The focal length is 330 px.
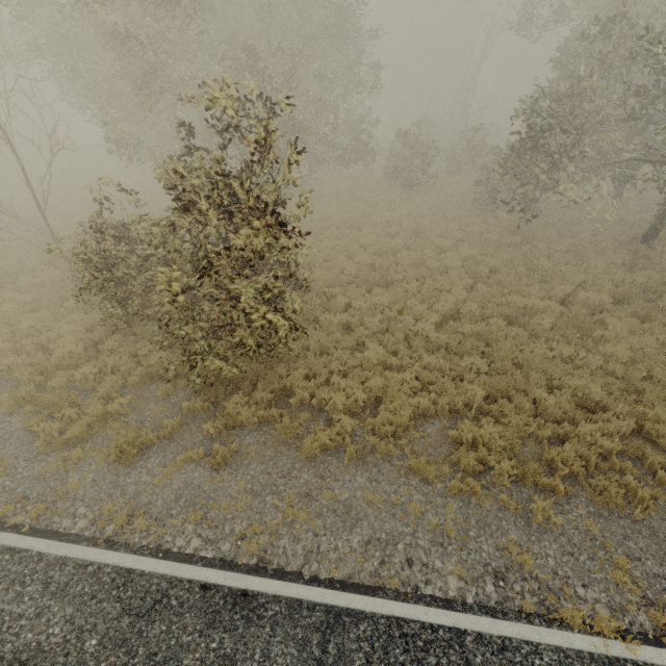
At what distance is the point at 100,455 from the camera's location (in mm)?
6449

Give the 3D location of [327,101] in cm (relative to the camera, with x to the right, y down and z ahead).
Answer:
(-32, -1287, 1852)

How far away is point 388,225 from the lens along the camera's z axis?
1686 centimetres

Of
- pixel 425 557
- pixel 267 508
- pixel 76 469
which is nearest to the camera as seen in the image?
pixel 425 557

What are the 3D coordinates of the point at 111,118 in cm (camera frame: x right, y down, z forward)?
(-902, -876, 1358)

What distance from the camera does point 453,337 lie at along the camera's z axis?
31.2ft

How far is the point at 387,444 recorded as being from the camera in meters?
6.38

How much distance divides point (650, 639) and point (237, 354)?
721 cm

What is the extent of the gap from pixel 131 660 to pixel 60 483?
334cm

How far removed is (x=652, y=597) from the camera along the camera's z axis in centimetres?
476

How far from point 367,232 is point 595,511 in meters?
12.6

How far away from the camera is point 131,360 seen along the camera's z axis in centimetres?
874

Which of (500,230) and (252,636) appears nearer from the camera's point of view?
(252,636)

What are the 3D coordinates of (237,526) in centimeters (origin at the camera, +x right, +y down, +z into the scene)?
(-158, 320, 552)

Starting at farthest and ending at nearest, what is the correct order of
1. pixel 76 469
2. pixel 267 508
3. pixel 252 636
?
pixel 76 469 > pixel 267 508 > pixel 252 636

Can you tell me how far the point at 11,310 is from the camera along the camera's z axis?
10.4m

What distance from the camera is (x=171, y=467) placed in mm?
6289

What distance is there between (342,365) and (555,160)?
35.7 feet

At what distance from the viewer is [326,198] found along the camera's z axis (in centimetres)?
2014

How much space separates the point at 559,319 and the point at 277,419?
8626 millimetres

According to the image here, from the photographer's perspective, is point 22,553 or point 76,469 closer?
point 22,553

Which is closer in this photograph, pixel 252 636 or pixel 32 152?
pixel 252 636
